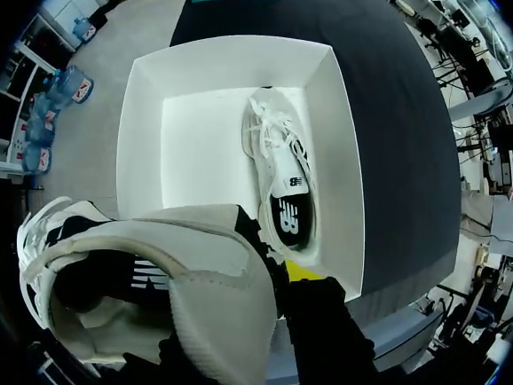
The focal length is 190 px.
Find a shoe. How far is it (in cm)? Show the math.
Location: (272, 129)
Edges: (259, 180), (310, 169)
Span in the image = √((310 − 259)² + (180 − 169)²) = 52 px
Physical span ≈ 7.2 cm
Distance = focal length × physical span / span in the image = 190 × 7.2 / 52 = 26.3 cm
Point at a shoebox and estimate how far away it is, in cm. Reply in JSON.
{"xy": [181, 156], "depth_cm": 31.9}
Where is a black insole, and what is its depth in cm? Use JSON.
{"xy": [291, 211], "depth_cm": 30.3}
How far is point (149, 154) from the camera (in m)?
0.267
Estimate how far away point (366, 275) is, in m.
0.368
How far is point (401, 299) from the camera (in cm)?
38.8
